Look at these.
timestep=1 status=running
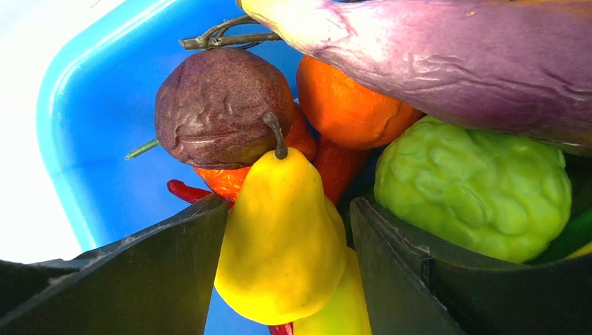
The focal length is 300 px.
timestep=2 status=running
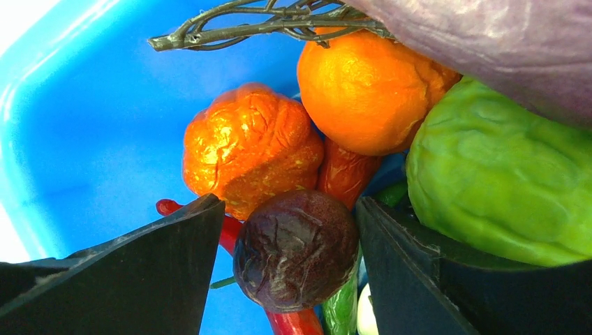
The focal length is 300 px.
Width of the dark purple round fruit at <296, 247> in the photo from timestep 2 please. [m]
That'd be about 0.057 m.
